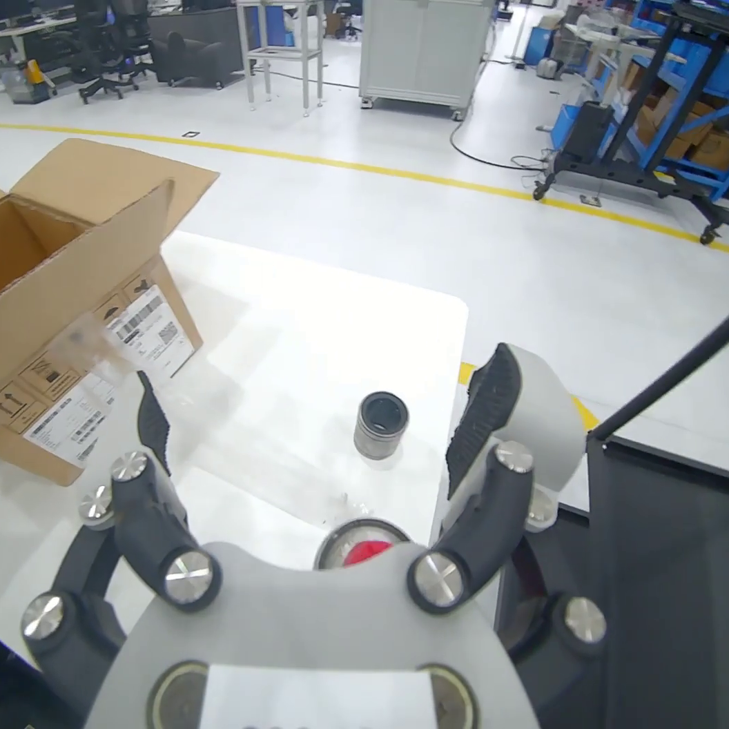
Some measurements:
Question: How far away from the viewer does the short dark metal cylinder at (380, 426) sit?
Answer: Roughly 33.0 centimetres.

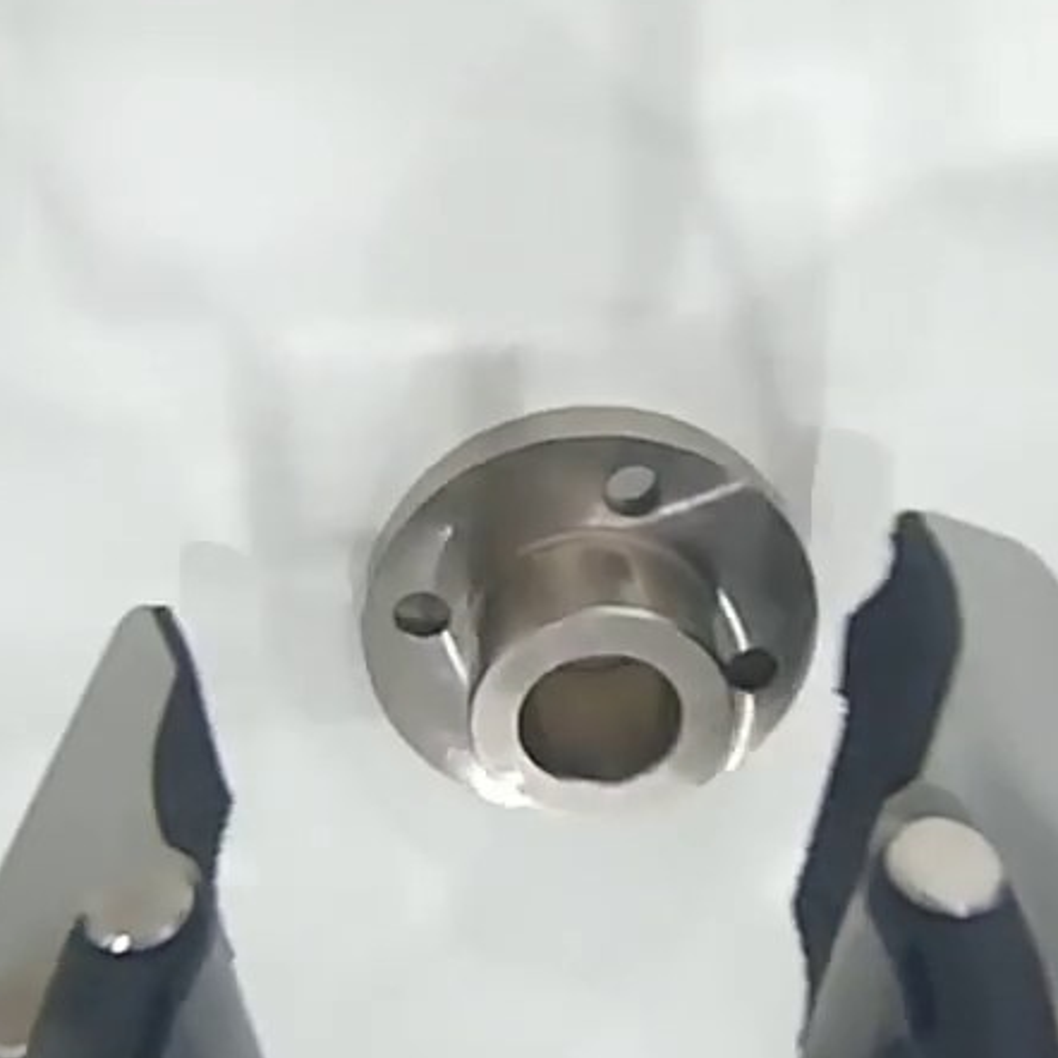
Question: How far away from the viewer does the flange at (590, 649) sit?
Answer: Roughly 12.5 centimetres.

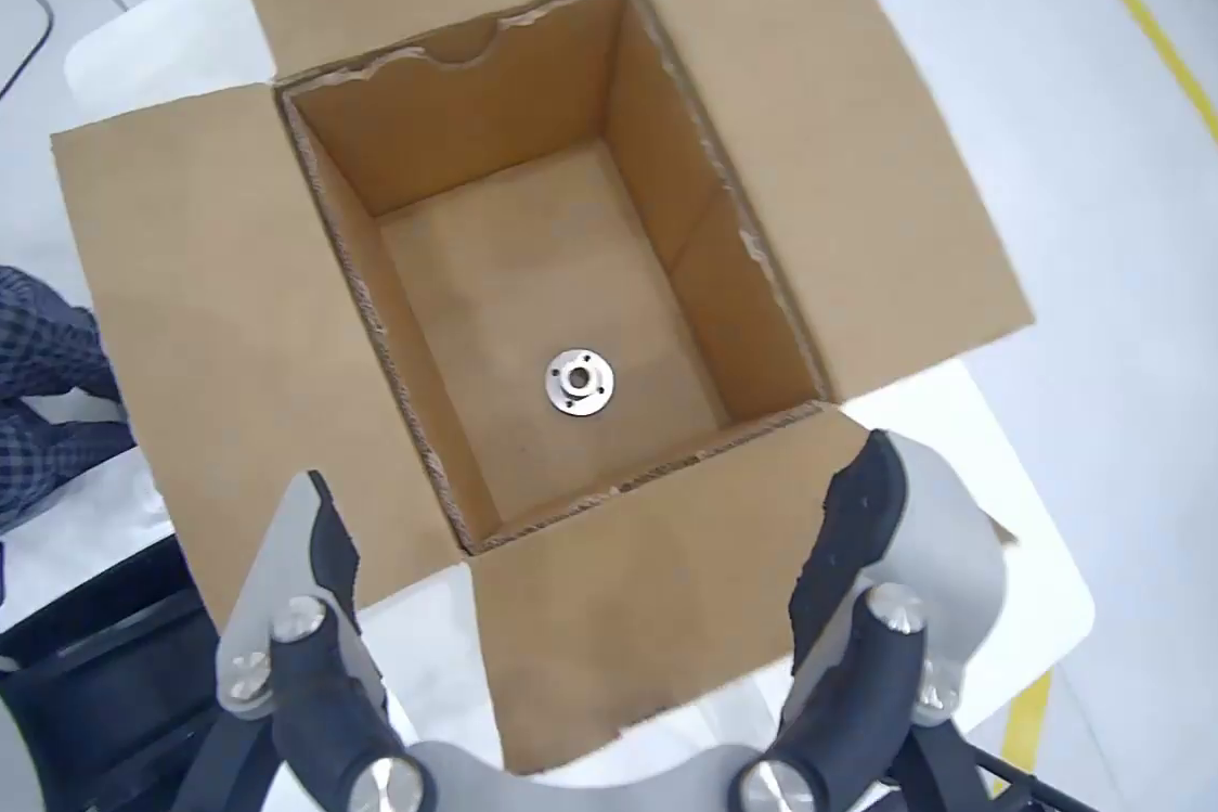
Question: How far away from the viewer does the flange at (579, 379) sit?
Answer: Roughly 43.8 centimetres.

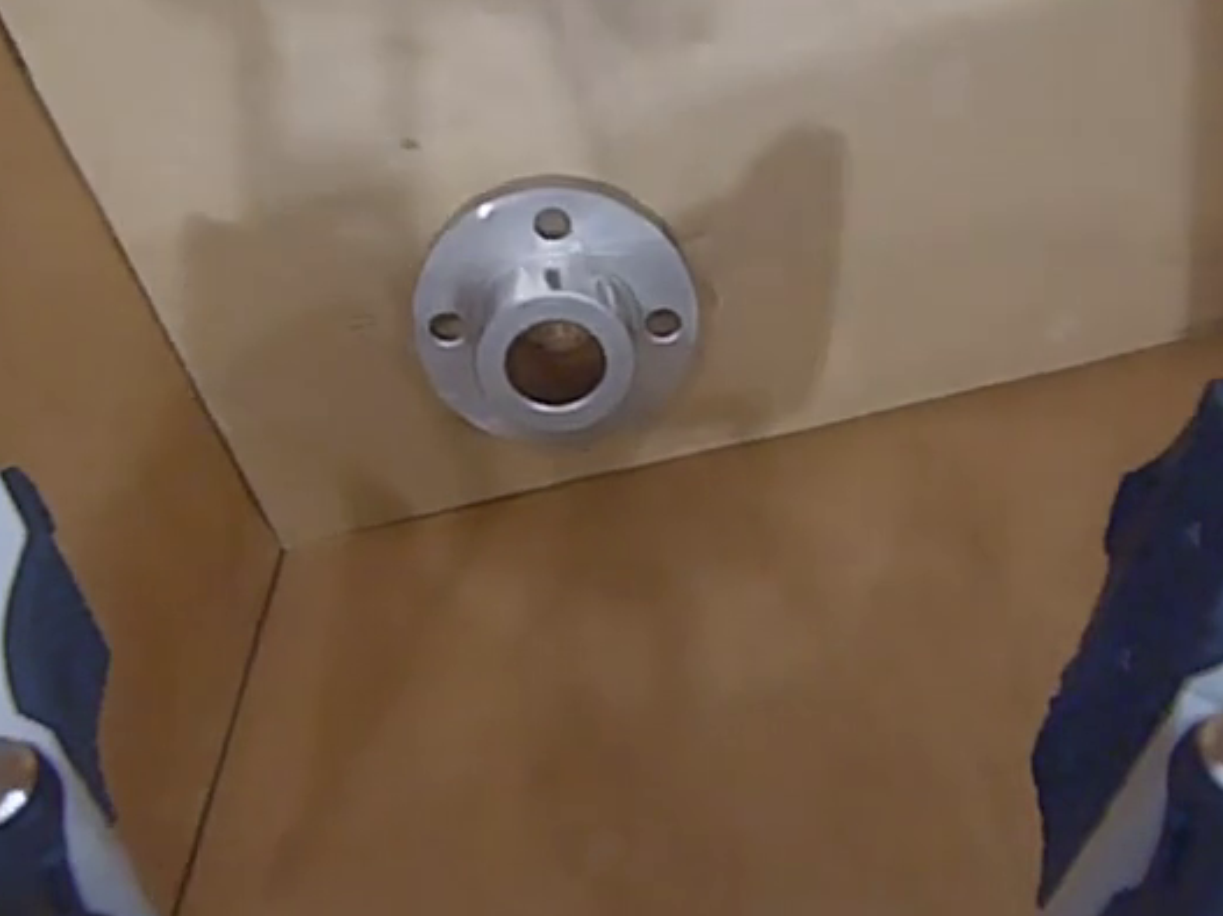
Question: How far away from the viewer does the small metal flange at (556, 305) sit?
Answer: Roughly 20.4 centimetres.

